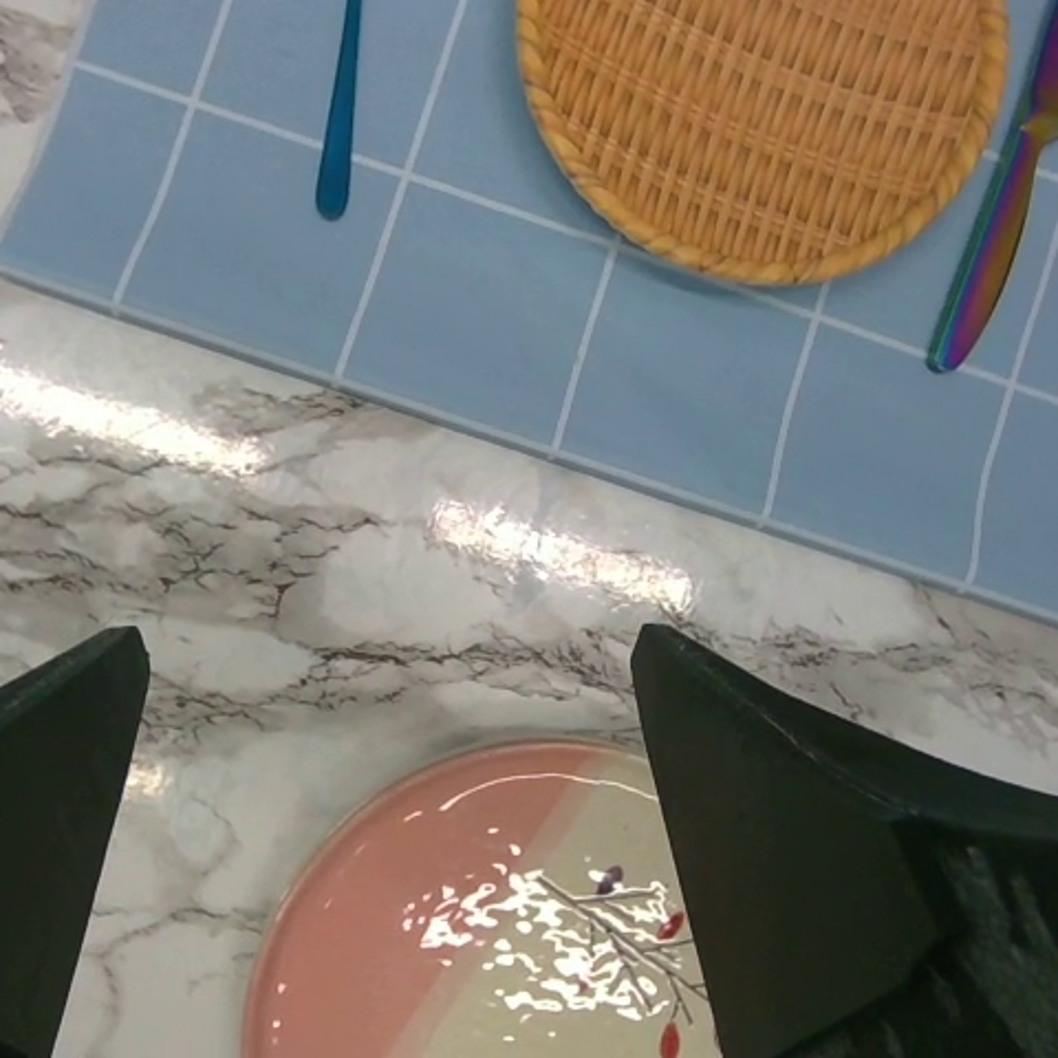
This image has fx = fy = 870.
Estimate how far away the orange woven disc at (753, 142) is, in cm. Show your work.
Physical span ~ 16.0 cm
Edge pixels: (547, 142), (986, 142)
Apparent span = 986 - 547 = 439 px
Distance from the camera = focal length * physical span / apparent span = 870 * 16.0 / 439 = 31.7 cm
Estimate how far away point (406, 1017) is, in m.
0.300
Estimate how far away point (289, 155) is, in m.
0.316
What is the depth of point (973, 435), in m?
0.330
